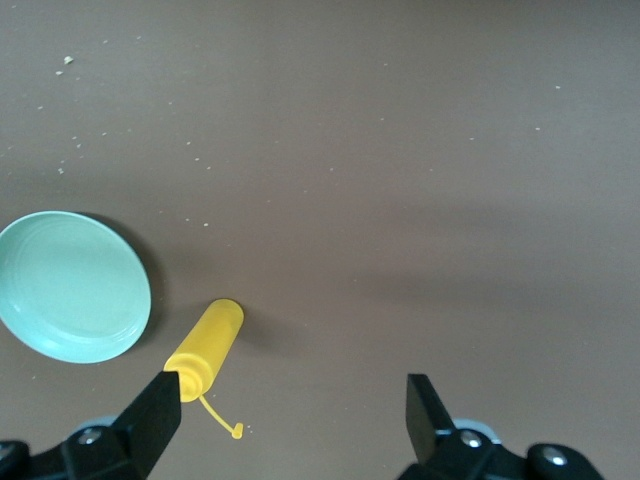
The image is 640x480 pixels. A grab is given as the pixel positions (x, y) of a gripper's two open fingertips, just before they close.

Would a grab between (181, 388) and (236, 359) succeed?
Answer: Yes

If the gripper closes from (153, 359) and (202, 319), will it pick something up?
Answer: No

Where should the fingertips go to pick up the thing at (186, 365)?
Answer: [[173, 338], [225, 380]]

